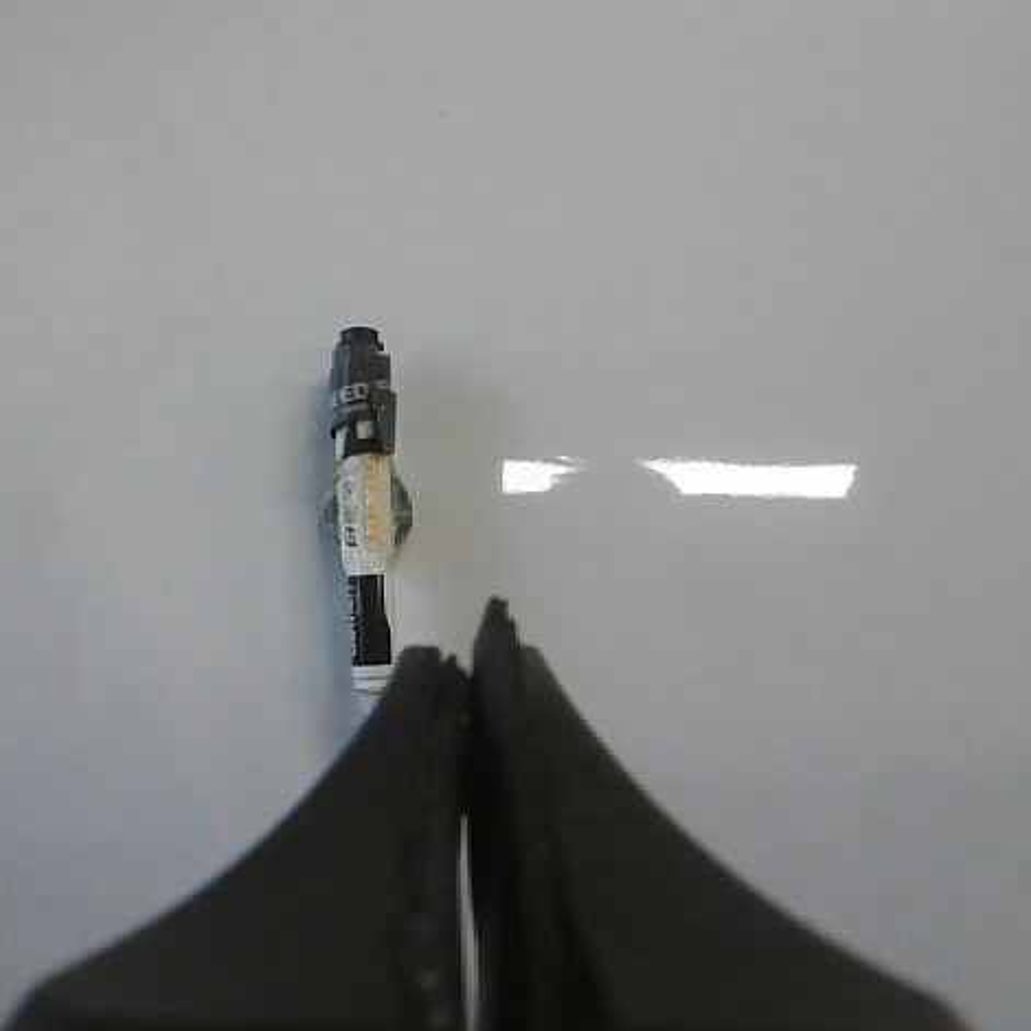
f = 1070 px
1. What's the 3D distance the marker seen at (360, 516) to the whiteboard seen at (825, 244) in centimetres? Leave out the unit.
19.0
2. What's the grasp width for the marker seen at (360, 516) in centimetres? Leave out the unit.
1.8
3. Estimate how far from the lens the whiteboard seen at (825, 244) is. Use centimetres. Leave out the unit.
38.1
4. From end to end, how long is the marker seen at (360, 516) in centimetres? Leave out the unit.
12.3
